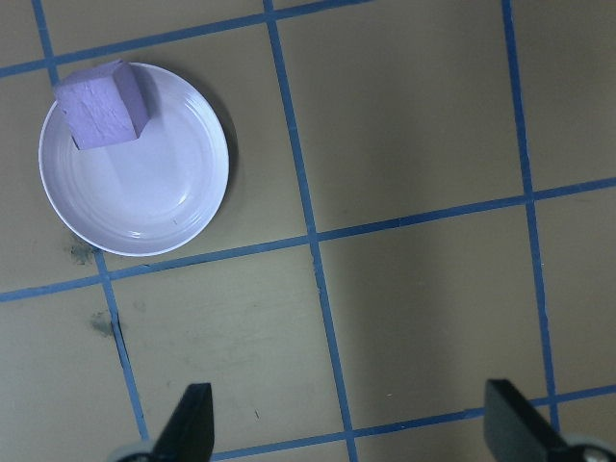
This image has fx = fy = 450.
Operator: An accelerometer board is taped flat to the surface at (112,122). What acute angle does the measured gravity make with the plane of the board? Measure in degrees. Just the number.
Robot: 66
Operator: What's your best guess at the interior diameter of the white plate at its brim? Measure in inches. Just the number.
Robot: 7
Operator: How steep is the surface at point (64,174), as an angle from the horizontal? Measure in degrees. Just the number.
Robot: 31
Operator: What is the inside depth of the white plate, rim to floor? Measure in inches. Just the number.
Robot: 1
